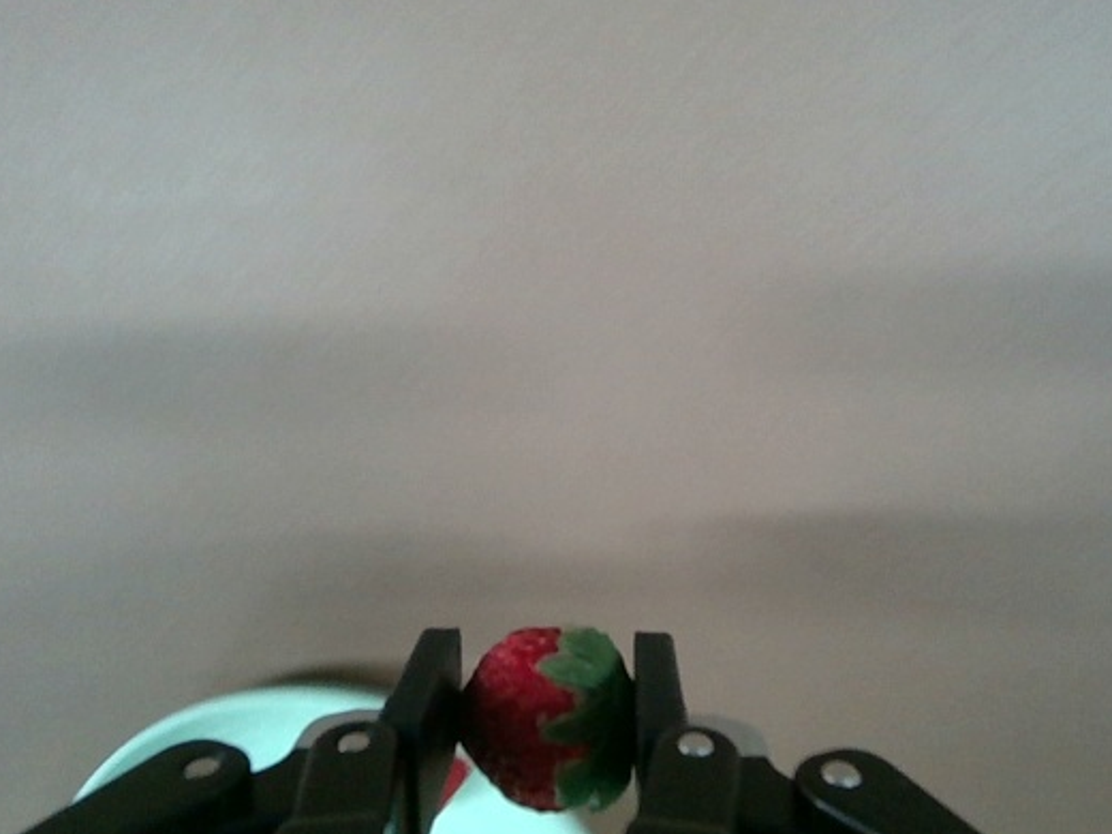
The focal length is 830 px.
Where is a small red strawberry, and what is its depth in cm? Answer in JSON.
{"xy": [544, 719], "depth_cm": 13.5}
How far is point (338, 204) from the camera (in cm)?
24.5
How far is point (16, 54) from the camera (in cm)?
24.5
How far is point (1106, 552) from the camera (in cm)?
24.5
